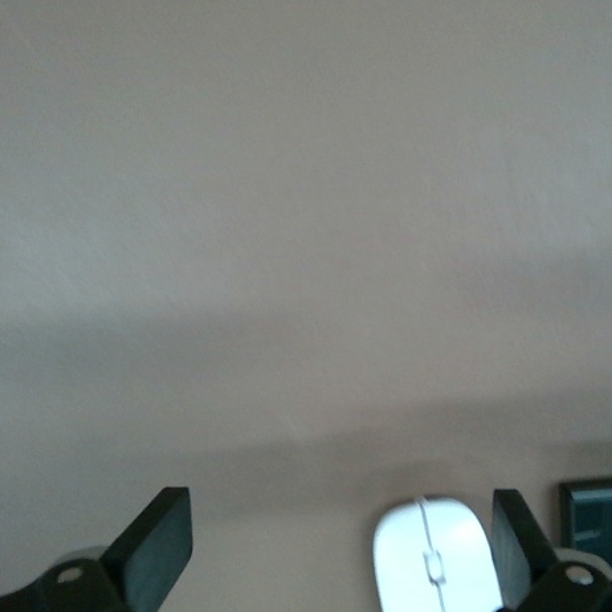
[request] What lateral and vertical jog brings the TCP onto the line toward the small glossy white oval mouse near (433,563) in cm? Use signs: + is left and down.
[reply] (-3.8, +5.7)
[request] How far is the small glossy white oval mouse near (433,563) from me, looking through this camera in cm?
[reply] 24.0
